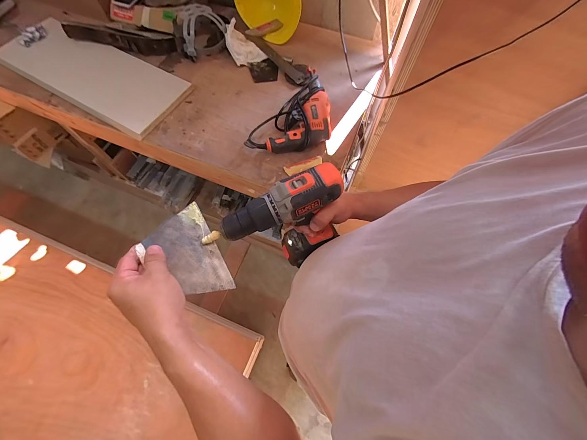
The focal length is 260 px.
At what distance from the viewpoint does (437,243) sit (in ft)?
0.770

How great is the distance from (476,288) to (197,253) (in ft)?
1.084

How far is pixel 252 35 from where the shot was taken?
3.146 feet

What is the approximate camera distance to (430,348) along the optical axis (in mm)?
178

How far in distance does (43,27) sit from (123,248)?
0.983 meters

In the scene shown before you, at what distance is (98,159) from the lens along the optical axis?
1293 mm

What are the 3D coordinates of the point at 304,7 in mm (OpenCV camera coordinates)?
(42, -797, 969)

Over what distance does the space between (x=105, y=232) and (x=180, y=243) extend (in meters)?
1.466

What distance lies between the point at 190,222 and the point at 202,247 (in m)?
0.044

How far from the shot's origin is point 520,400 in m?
0.133

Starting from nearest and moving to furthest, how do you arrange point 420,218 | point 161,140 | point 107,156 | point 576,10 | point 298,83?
point 420,218, point 576,10, point 161,140, point 298,83, point 107,156

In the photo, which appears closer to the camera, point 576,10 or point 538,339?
point 538,339

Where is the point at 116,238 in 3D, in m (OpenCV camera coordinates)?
(-1.030, 0.105, 1.507)

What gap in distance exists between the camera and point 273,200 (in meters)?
0.357

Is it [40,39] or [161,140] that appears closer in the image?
[161,140]

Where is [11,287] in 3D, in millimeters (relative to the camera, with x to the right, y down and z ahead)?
(-1103, 266, 1012)

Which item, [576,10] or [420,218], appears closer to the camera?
[420,218]

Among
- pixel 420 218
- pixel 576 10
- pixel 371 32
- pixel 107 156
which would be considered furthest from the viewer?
pixel 107 156

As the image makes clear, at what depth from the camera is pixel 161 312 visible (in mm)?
303

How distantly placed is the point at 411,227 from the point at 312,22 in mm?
1085

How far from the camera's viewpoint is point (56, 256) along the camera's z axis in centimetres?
107.2

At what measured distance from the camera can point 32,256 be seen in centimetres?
106.1

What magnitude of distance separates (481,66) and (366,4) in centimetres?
62.5
